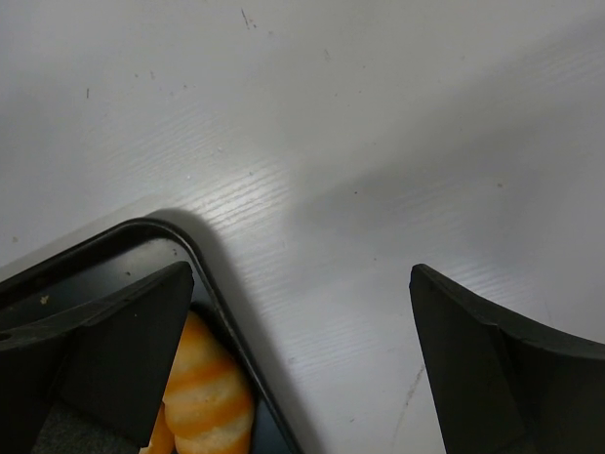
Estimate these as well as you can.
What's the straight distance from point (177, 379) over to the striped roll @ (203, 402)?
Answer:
22 millimeters
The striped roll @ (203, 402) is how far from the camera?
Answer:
242 millimeters
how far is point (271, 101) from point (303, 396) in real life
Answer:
204 millimeters
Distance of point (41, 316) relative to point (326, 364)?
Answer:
210 millimeters
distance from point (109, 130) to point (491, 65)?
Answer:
248 millimeters
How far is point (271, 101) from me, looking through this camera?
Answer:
244 millimeters
